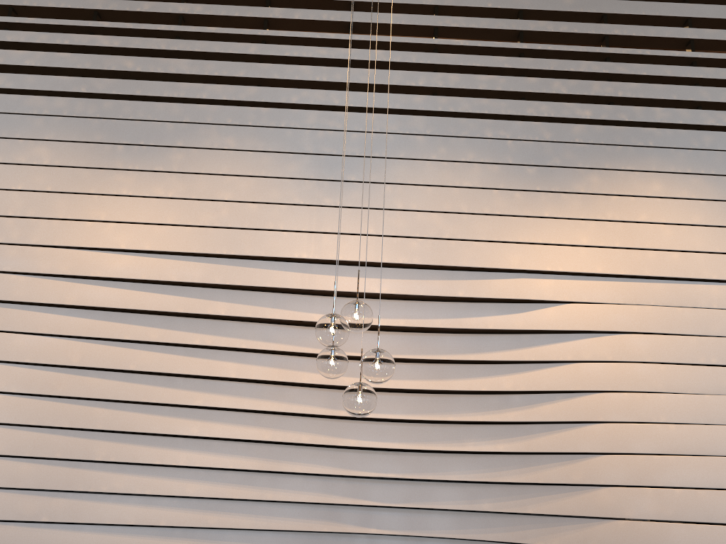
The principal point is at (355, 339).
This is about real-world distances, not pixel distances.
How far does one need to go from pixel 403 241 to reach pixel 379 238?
0.49ft

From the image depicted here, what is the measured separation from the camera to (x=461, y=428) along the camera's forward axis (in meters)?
3.98

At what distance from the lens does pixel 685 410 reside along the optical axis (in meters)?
3.58

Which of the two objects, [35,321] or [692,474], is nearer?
[692,474]

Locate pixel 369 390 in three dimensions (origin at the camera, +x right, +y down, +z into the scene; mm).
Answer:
(63, 241, 2946)

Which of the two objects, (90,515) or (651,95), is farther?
(651,95)

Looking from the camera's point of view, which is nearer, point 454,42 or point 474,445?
point 474,445

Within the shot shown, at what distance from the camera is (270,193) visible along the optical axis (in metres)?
3.92

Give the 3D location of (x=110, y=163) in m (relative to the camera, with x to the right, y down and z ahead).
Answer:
(-1.55, -1.12, 3.95)

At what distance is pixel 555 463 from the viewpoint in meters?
3.74

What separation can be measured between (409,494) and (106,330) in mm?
2170

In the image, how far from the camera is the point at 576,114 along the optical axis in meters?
4.10

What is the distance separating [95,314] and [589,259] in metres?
3.04

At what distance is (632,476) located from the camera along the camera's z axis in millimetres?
3514

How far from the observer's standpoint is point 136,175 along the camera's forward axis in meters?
3.94

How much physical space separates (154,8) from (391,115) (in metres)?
1.84

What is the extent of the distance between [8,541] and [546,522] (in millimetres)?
3129

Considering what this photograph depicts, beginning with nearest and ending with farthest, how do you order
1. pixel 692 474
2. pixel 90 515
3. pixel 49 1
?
pixel 692 474 < pixel 90 515 < pixel 49 1

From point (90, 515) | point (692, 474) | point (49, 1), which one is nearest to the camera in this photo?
point (692, 474)

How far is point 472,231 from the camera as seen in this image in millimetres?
3875

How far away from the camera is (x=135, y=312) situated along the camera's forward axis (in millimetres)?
3855

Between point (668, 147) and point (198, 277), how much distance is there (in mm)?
3131

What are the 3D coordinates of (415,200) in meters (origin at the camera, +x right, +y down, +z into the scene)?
(0.38, -0.87, 3.92)
